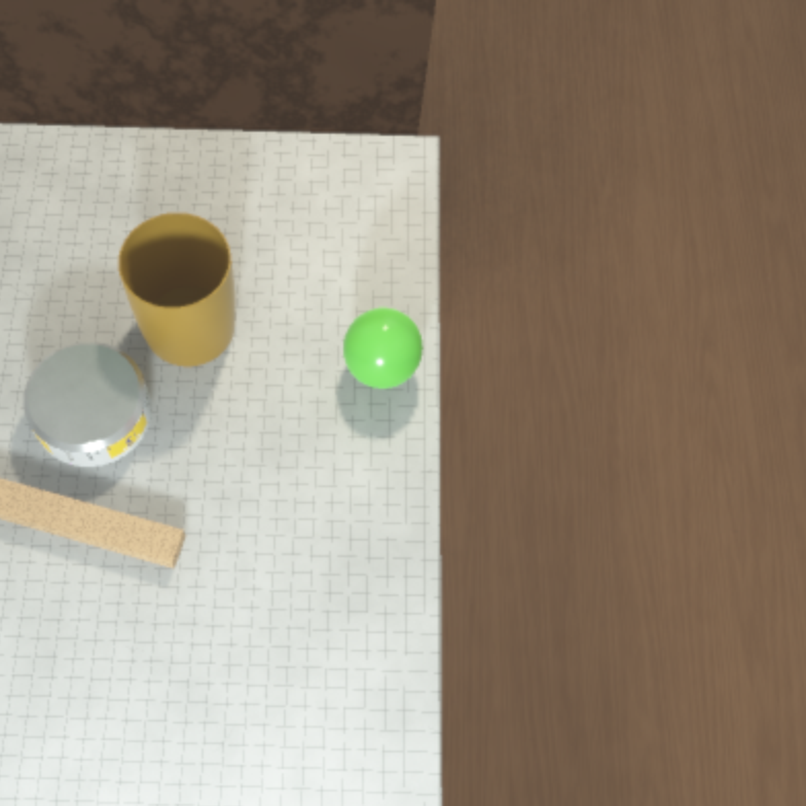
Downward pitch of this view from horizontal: 64 degrees
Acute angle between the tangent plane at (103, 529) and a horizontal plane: 1 degree
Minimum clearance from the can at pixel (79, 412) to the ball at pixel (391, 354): 141 millimetres
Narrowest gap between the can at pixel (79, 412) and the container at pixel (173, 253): 19 millimetres
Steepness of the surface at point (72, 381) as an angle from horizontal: 0 degrees
